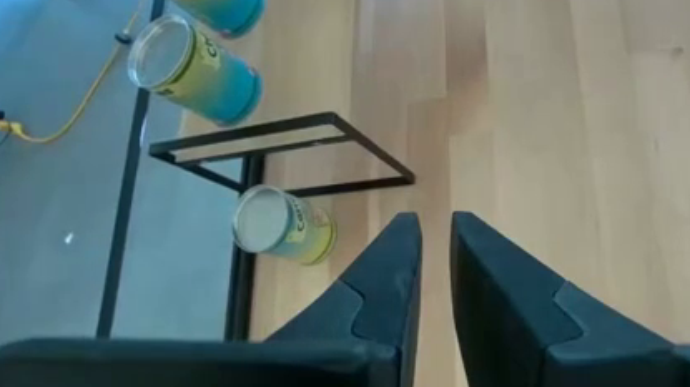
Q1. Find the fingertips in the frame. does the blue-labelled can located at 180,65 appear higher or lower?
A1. The blue-labelled can located at 180,65 is higher in the frame.

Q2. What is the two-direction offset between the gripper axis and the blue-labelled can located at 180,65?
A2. It's 7.0 inches to the left and 1.4 inches down in the gripper's frame.

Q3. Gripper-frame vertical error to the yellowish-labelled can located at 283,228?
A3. Move 7.8 inches down.

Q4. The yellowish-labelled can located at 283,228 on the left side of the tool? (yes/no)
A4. yes

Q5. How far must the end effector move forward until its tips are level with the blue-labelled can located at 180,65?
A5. 13.4 inches in the pointing direction.

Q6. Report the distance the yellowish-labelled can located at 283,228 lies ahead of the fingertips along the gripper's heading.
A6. 14.3 inches or so.

